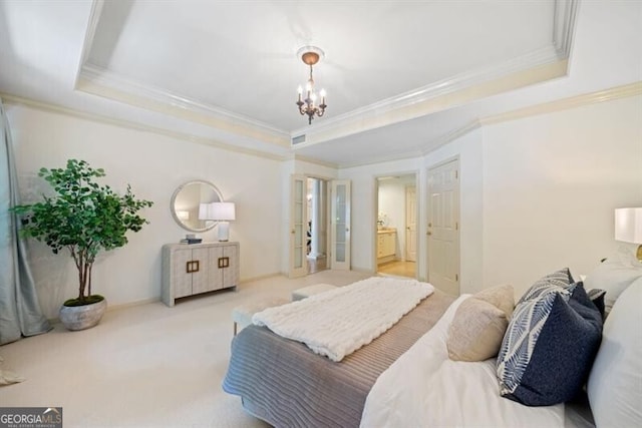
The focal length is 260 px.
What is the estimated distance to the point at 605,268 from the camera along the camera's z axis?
1.44 m

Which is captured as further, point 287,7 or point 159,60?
point 159,60

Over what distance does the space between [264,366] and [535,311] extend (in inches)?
49.1

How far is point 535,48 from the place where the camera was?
7.54 ft

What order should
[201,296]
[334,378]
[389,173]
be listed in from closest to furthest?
[334,378] → [201,296] → [389,173]

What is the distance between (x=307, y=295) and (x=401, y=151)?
11.2 ft

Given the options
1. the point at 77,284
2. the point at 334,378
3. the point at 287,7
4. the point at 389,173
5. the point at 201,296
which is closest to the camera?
the point at 334,378

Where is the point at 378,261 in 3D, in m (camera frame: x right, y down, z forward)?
(1.48, 1.21, 6.78)

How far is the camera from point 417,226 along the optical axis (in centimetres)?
487

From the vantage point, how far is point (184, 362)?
2.18 metres

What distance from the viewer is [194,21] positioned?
201 centimetres

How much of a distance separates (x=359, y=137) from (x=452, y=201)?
1.67 meters

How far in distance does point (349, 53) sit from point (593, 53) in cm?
186

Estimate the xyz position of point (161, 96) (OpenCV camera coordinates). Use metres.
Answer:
(-1.90, -1.39, 3.13)

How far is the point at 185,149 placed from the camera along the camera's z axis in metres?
3.97

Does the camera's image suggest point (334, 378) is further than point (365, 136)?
No

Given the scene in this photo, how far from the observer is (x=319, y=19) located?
198 cm

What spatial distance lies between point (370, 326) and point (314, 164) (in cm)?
447

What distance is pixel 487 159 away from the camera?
3.17 m

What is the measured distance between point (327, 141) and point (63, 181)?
3258mm

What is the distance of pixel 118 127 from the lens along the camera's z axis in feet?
11.1

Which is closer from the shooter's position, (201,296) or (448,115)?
(448,115)

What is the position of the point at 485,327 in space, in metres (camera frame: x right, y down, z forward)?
(0.72, 0.50, 1.16)
